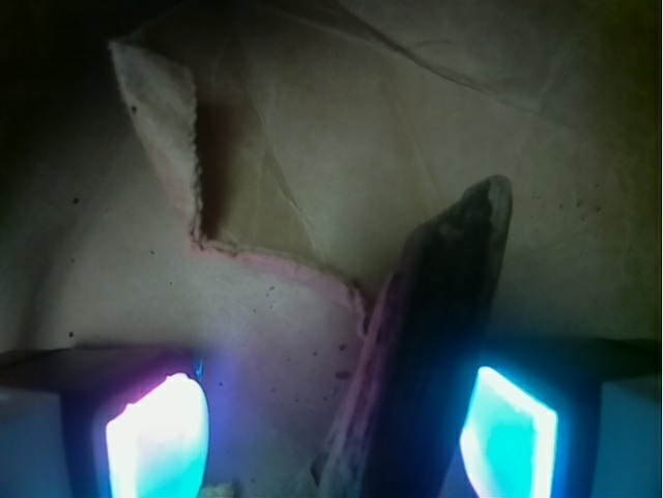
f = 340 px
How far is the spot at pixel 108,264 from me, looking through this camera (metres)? Depth: 0.065 metres.
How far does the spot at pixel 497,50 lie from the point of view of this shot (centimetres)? Its depth is about 6.6 centimetres.
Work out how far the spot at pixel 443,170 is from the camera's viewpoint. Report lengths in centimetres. The spot at pixel 443,170 sits about 6.6 centimetres away.
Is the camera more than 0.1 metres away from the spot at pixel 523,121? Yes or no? no
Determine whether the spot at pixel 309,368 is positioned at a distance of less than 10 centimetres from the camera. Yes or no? yes
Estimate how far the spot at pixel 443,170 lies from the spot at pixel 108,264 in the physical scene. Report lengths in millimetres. Around 68 millimetres.
